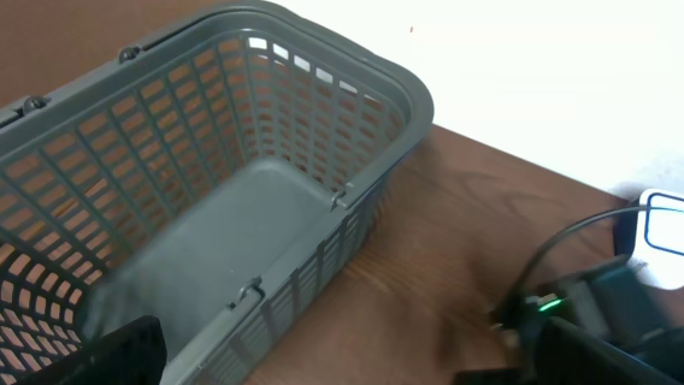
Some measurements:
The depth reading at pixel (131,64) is 400 millimeters.
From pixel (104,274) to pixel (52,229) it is 112 millimeters.
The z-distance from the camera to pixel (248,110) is 560 millimeters.
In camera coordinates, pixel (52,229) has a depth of 420 millimeters.
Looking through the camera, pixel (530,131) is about 663 millimeters away.
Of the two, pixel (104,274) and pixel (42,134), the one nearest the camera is pixel (42,134).
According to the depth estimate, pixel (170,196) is 533 millimeters from the camera.
